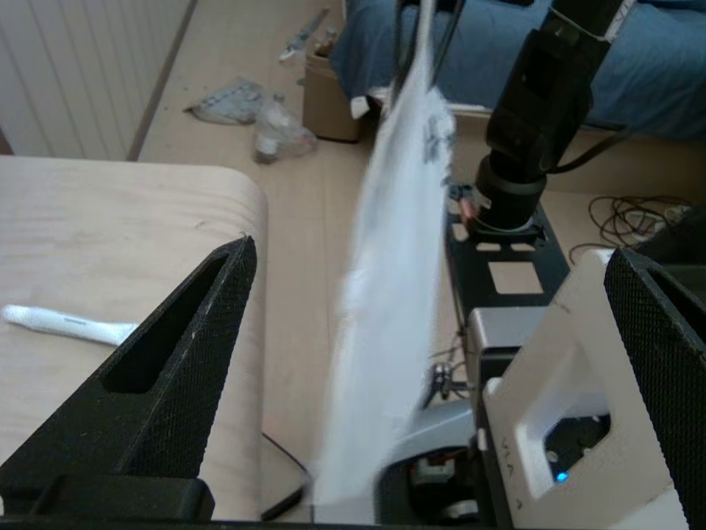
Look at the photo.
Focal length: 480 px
Prompt: Tell me the distance from the viewpoint to point (x=672, y=163). Use m.
Response: 1.58 metres

Prompt: How far into the scene is point (x=329, y=164), counting from the camera, in m?
Response: 1.61 metres

Prompt: Let me know whether point (x=154, y=134) is farther from the camera than 3.4 metres.
Response: no

